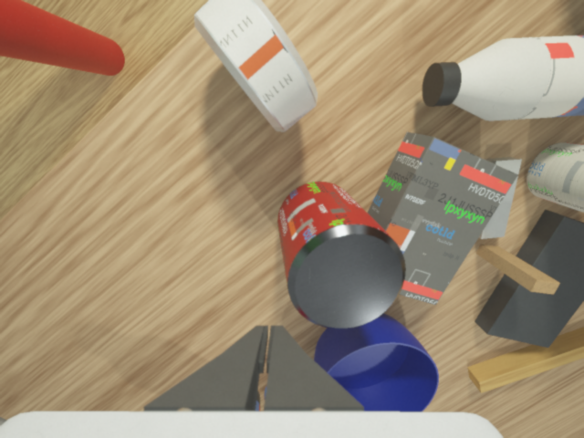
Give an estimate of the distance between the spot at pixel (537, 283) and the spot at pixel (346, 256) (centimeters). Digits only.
19
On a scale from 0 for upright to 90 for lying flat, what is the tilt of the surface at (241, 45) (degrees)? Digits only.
78
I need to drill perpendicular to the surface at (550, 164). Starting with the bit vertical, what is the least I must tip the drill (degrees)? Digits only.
90
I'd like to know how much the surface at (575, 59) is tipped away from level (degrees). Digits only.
22
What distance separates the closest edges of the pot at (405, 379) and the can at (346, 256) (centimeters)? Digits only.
7
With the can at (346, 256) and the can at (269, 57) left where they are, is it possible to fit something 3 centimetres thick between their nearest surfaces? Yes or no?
Yes
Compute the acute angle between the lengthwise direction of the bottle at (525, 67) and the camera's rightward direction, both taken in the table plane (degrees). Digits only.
3
